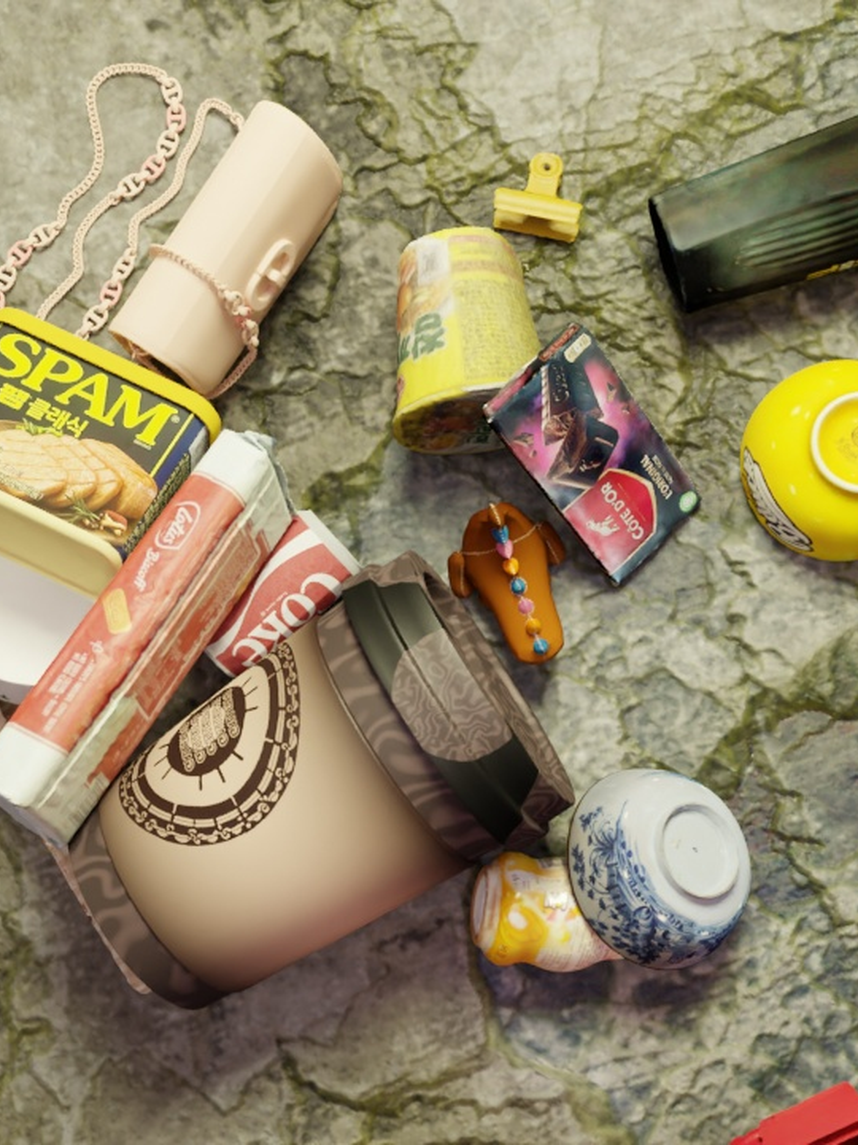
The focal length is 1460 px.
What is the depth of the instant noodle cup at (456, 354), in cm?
83.4
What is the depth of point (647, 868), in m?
0.776
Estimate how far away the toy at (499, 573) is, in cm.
81.5
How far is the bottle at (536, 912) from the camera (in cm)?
81.5
